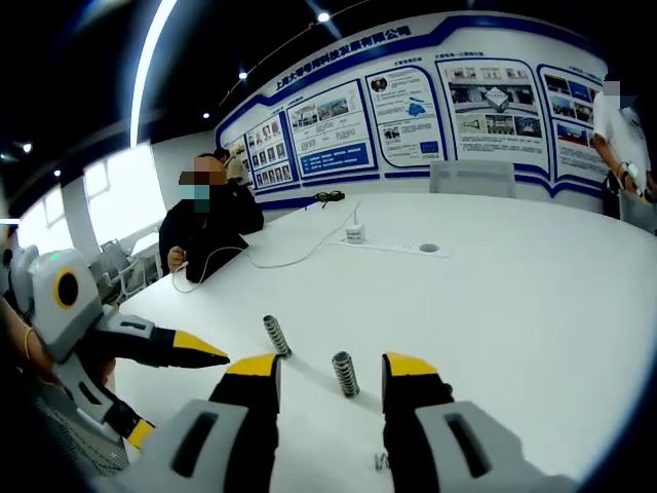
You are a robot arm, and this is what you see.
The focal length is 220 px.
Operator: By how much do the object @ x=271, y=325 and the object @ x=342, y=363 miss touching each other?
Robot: 3 inches
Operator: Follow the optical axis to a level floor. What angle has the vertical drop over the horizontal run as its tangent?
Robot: 21°
